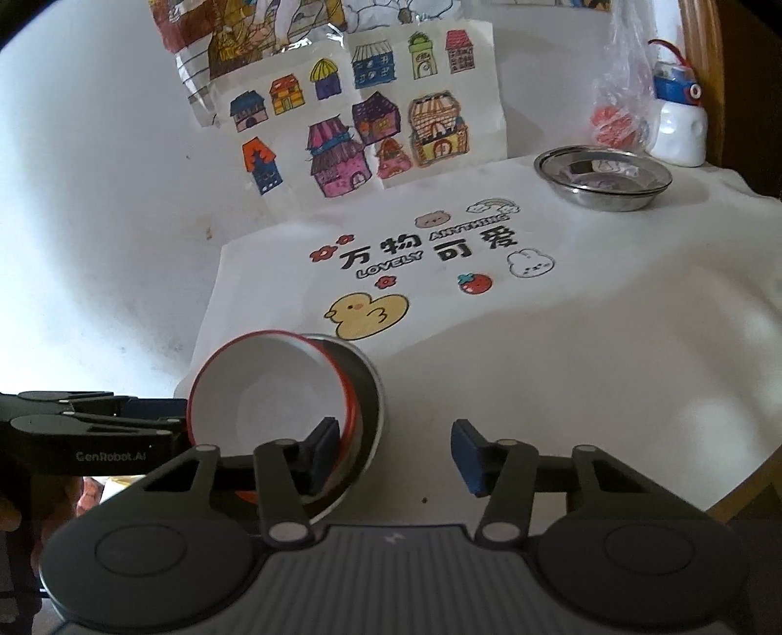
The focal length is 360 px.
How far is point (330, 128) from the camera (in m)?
0.41
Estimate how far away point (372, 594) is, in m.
0.04
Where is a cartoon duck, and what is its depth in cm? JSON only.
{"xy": [367, 315], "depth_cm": 30.0}
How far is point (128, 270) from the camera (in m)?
0.48
